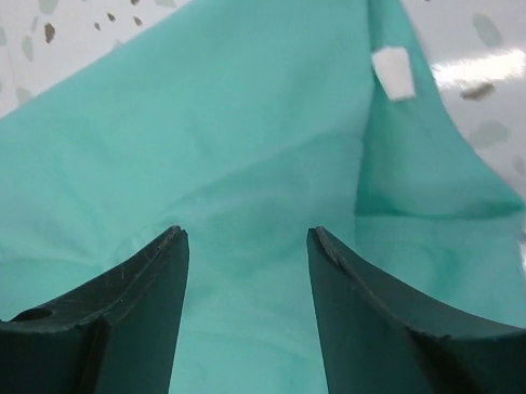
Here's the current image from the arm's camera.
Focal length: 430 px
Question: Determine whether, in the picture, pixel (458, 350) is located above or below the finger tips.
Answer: below

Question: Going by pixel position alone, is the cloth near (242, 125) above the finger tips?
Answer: yes

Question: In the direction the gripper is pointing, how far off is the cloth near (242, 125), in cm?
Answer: around 10.3 cm

